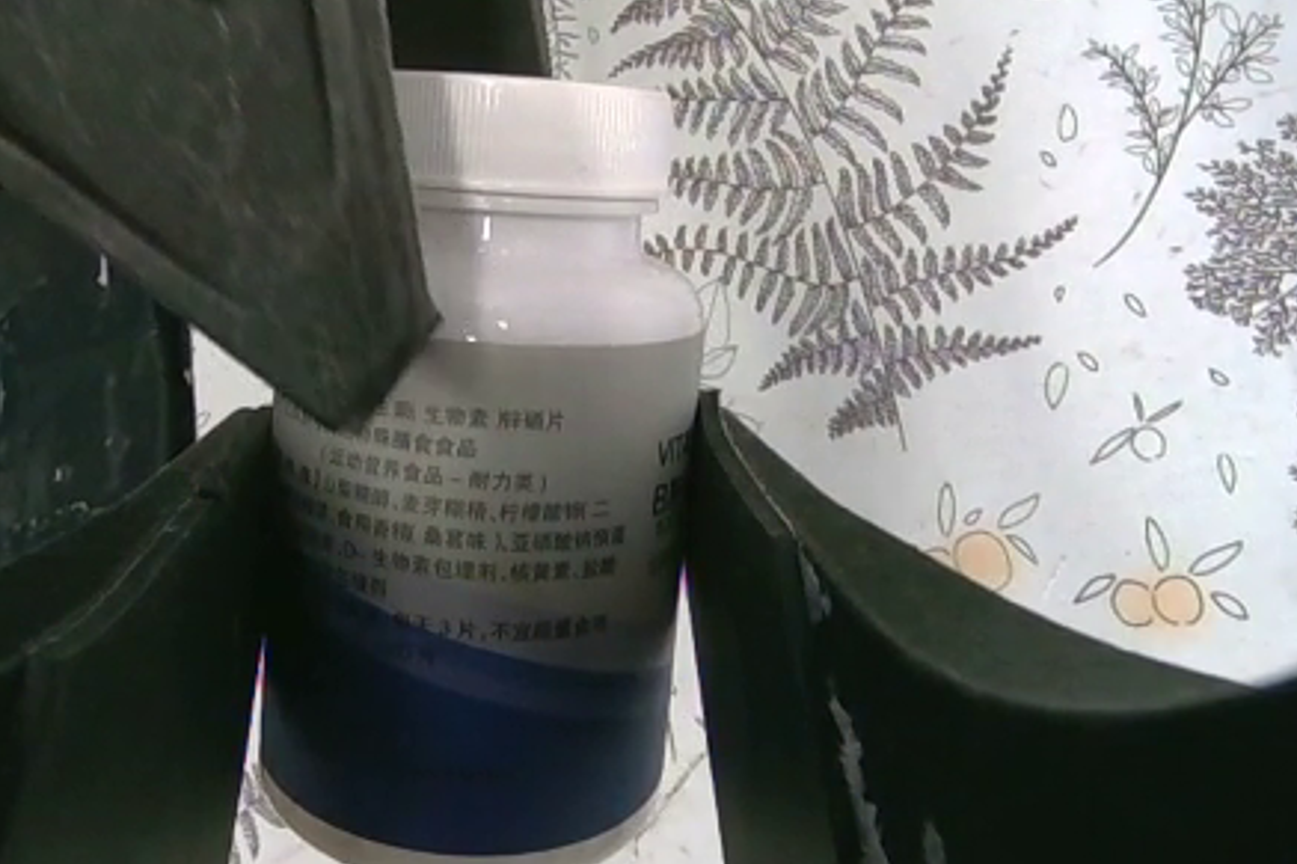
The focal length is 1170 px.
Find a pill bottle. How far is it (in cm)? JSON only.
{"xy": [476, 613], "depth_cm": 11.6}
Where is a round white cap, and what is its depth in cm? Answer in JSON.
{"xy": [482, 135], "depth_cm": 11.7}
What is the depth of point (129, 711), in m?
0.085
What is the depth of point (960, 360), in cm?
25.8
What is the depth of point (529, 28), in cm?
17.1
